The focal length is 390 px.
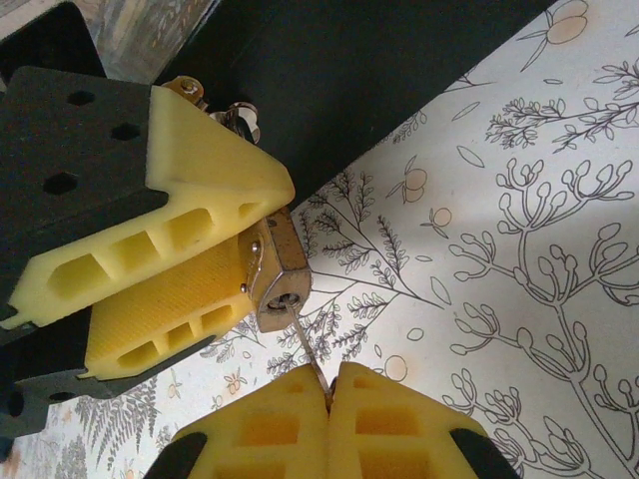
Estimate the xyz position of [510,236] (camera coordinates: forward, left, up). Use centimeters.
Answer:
(11.9, -5.8, 0.1)

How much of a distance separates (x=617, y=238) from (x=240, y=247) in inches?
3.98

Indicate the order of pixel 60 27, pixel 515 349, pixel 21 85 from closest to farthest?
pixel 21 85
pixel 515 349
pixel 60 27

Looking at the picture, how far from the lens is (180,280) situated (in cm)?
10.9

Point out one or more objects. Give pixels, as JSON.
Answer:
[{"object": "key", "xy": [308, 349]}]

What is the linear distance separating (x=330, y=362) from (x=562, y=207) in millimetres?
98

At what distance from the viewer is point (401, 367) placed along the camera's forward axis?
0.437 ft

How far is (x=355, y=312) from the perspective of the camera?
0.502 ft

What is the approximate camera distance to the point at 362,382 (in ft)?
0.27

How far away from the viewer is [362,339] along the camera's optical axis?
0.484 ft

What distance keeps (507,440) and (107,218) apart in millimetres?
113

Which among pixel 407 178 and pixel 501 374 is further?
pixel 407 178

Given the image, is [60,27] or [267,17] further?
[60,27]

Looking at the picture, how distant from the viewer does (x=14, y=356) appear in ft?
0.32

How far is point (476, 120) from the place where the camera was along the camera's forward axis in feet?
0.45

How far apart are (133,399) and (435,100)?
0.27 m

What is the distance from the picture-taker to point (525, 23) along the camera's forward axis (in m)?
0.13

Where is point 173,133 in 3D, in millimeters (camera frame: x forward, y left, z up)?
(82, 32, 22)
